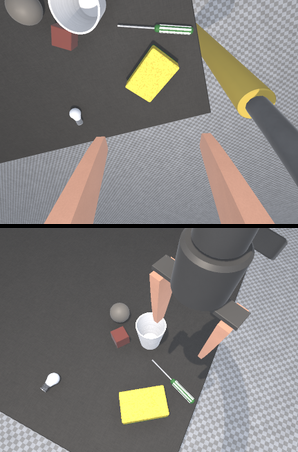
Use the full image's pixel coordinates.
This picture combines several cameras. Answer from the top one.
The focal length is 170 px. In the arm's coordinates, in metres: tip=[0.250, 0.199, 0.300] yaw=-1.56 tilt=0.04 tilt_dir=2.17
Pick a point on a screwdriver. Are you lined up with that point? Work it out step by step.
Screwdriver: pixel (166, 29)
Going straight down, the gripper lands at: (154, 43)
Error right in the picture ~ 0.024 m
Error up in the picture ~ 0.029 m
Picture right, in the arm's axes = (cos(yaw), sin(yaw)) = (cos(-1.56), sin(-1.56)) = (0.011, -1.000)
Picture up, in the arm's axes = (-sin(yaw), cos(yaw)) = (1.000, 0.011)
Move = error right * picture right + error up * picture up = 0.024 * (0.011, -1.000) + 0.029 * (1.000, 0.011) = (0.029, -0.024) m
Goal = tip + move = (0.250, 0.199) + (0.029, -0.024) = (0.279, 0.175) m
Length of the move = sqrt(0.029**2 + (-0.024)**2) = 0.038 m
Lined up (within 0.02 m)? 0.038 >= 0.02, so no
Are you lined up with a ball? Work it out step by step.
Ball: pixel (24, 11)
Going straight down, the gripper lands at: (154, 43)
Error right in the picture ~ -0.221 m
Error up in the picture ~ 0.071 m
Picture right, in the arm's axes = (cos(yaw), sin(yaw)) = (cos(-1.56), sin(-1.56)) = (0.011, -1.000)
Picture up, in the arm's axes = (-sin(yaw), cos(yaw)) = (1.000, 0.011)
Move = error right * picture right + error up * picture up = -0.221 * (0.011, -1.000) + 0.071 * (1.000, 0.011) = (0.069, 0.222) m
Goal = tip + move = (0.250, 0.199) + (0.069, 0.222) = (0.319, 0.421) m
Length of the move = sqrt(0.069**2 + 0.222**2) = 0.232 m
Lined up (within 0.02 m)? 0.232 >= 0.02, so no
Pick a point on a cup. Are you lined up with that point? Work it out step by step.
Cup: pixel (77, 14)
Going straight down, the gripper lands at: (154, 43)
Error right in the picture ~ -0.140 m
Error up in the picture ~ 0.062 m
Picture right, in the arm's axes = (cos(yaw), sin(yaw)) = (cos(-1.56), sin(-1.56)) = (0.011, -1.000)
Picture up, in the arm's axes = (-sin(yaw), cos(yaw)) = (1.000, 0.011)
Move = error right * picture right + error up * picture up = -0.140 * (0.011, -1.000) + 0.062 * (1.000, 0.011) = (0.060, 0.141) m
Goal = tip + move = (0.250, 0.199) + (0.060, 0.141) = (0.310, 0.340) m
Length of the move = sqrt(0.060**2 + 0.141**2) = 0.153 m
Lined up (within 0.02 m)? 0.153 >= 0.02, so no
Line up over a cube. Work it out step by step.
Cube: pixel (63, 37)
Going straight down, the gripper lands at: (154, 43)
Error right in the picture ~ -0.176 m
Error up in the picture ~ 0.024 m
Picture right, in the arm's axes = (cos(yaw), sin(yaw)) = (cos(-1.56), sin(-1.56)) = (0.011, -1.000)
Picture up, in the arm's axes = (-sin(yaw), cos(yaw)) = (1.000, 0.011)
Move = error right * picture right + error up * picture up = -0.176 * (0.011, -1.000) + 0.024 * (1.000, 0.011) = (0.022, 0.176) m
Goal = tip + move = (0.250, 0.199) + (0.022, 0.176) = (0.272, 0.375) m
Length of the move = sqrt(0.022**2 + 0.176**2) = 0.177 m
Lined up before the move (within 0.02 m)? 0.177 >= 0.02, so no
